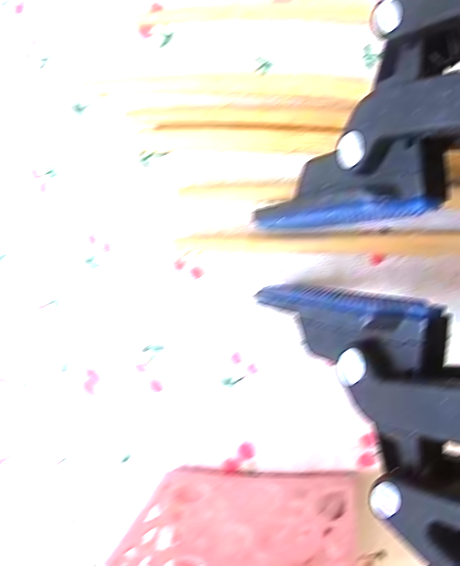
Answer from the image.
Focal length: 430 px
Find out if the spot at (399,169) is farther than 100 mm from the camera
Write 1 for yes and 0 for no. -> 0
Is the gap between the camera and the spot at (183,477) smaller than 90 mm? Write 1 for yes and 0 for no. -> 0
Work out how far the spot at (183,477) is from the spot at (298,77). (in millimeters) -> 134
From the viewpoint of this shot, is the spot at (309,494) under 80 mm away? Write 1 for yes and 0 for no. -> 0
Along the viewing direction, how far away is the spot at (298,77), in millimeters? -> 115
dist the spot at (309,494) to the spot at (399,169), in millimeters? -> 102
